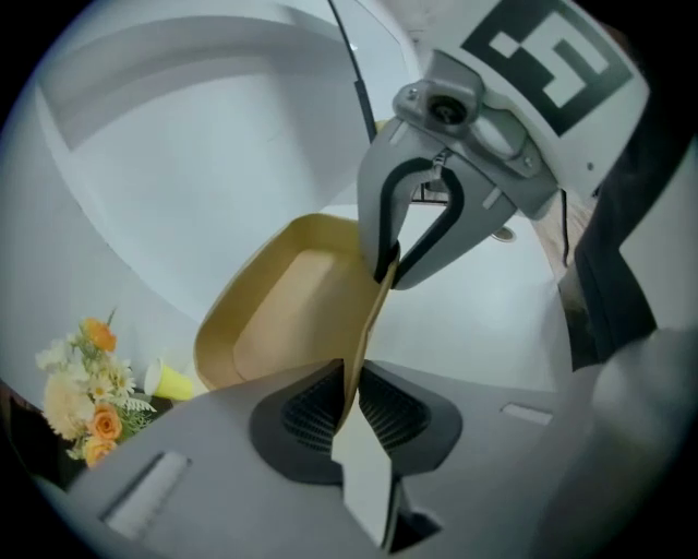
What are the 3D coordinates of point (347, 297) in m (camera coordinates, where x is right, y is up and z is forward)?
(-0.002, -0.018, 0.160)

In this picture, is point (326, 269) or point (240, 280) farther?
point (326, 269)

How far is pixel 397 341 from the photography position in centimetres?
20.9

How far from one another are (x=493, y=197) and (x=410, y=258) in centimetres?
6.7

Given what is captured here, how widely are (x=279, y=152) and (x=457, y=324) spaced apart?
2.518 feet

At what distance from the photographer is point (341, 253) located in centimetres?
18.7

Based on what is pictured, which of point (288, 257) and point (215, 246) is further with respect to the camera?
point (215, 246)

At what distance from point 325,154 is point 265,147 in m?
0.353

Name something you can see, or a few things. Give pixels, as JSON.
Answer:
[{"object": "yellow cup", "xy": [168, 380]}]

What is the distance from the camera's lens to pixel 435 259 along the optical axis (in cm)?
10.5

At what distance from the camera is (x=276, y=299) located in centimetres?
15.8

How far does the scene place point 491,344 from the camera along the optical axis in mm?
162

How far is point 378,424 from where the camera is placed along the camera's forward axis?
3.17 inches

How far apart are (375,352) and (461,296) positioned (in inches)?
5.95

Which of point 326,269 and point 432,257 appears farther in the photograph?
point 326,269

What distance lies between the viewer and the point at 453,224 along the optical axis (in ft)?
0.296

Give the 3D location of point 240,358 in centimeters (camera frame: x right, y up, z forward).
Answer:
(-10.2, -7.5, 13.0)

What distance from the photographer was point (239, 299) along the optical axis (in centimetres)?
13.8
